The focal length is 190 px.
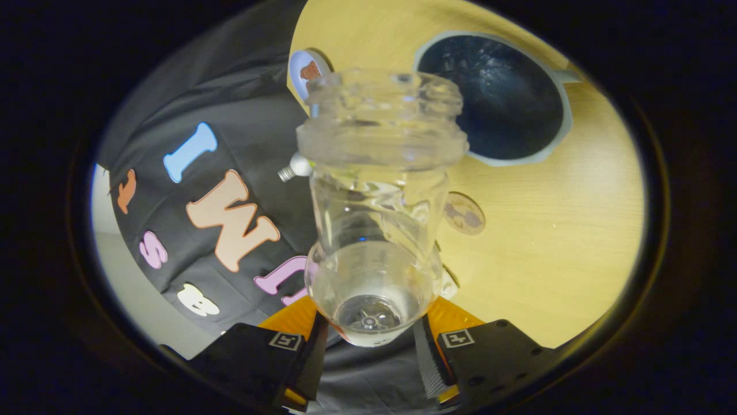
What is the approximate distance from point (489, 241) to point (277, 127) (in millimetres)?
834

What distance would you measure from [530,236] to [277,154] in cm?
82.2

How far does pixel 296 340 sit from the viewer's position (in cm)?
6.3

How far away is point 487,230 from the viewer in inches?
10.52

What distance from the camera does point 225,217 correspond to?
1.978 feet

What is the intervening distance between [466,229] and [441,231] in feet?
0.269

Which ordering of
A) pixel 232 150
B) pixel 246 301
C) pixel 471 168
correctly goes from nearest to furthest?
pixel 471 168 → pixel 232 150 → pixel 246 301

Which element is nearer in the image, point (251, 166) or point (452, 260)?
point (452, 260)

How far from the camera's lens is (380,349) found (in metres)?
0.679

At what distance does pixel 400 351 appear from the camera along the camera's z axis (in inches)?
24.93

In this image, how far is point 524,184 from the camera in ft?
0.528

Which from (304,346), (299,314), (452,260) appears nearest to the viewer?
(304,346)

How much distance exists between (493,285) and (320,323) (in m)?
0.412

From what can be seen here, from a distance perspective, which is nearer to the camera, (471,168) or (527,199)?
(527,199)

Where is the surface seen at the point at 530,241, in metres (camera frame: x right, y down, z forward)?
(0.218, 0.043, 0.195)

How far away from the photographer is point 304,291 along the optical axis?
2.540 ft

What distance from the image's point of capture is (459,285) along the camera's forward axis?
1.657ft

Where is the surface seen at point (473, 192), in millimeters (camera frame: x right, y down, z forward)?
(143, -38, 245)

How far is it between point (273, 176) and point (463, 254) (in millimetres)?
720

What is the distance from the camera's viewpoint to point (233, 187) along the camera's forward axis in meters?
0.603

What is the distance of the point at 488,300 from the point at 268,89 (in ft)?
3.949

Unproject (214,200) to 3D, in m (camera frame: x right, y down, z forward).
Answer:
(-0.663, -0.070, 0.573)

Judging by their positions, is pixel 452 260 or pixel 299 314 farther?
pixel 452 260
